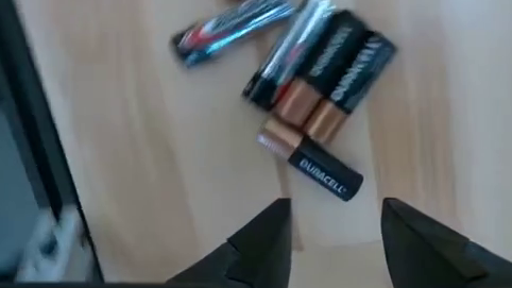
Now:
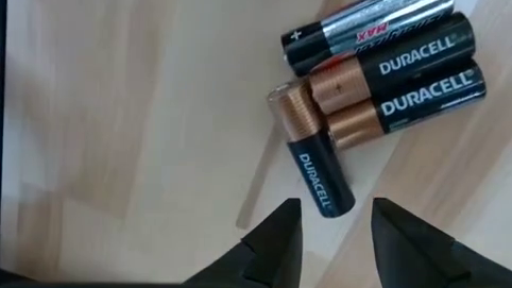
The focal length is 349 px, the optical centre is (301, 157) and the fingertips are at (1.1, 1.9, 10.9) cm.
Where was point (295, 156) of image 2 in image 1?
[297, 166]
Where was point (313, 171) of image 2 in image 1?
[316, 169]
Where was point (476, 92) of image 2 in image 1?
[387, 49]
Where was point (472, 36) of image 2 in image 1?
[358, 16]
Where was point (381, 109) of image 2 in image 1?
[334, 99]
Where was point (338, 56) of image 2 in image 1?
[285, 82]
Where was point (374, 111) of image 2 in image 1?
[331, 103]
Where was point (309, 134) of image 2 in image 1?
[297, 145]
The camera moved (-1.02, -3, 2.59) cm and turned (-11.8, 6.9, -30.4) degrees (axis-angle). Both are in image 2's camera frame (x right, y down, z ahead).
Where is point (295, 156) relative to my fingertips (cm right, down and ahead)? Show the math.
In image 1: (297, 166)
Lens distortion: small
Without the rotation = (297, 166) rotated by (11.8, -6.9, 30.4) degrees = (271, 82)
Shift in y = 82 - 156 = -74 px
Pixels from centre = 82 - 157 = -75 px
Depth = (focal length * move down - pixels from centre * move ahead) / shift = (349 * (-3) - (-75) * 2.59) / (-74) = (-1047 - (-194.25)) / (-74) = -852.75 / (-74) = 11.5 cm
Right of the camera = (x - centre x) * depth / focal length = (295 - 301) * 11.5 / 349 = -0.2 cm
Down from the camera = (y - centre y) * depth / focal length = (156 - 157) * 11.5 / 349 = 0.0 cm
From the fingertips = (right, down, depth) - fingertips = (-0.2, 0.0, 11.5) - (1.1, 1.9, 10.9) = (-1.3, -1.9, 0.6) cm
Between the fingers? maybe
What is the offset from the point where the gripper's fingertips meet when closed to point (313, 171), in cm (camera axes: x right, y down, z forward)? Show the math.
In image 1: (316, 169)
Lens distortion: small
Without the rotation = (316, 169) rotated by (11.8, -6.9, 30.4) degrees = (286, 95)
Shift in y = 95 - 171 = -76 px
Pixels from centre = 95 - 157 = -62 px
Depth = (focal length * move down - pixels from centre * move ahead) / shift = (349 * (-3) - (-62) * 2.59) / (-76) = (-1047 - (-160.58)) / (-76) = -886.42 / (-76) = 11.7 cm
Right of the camera = (x - centre x) * depth / focal length = (313 - 301) * 11.7 / 349 = 0.4 cm
Down from the camera = (y - centre y) * depth / focal length = (171 - 157) * 11.7 / 349 = 0.5 cm
From the fingertips = (right, down, depth) - fingertips = (0.4, 0.5, 11.7) - (1.1, 1.9, 10.9) = (-0.7, -1.4, 0.8) cm
Between the fingers? maybe
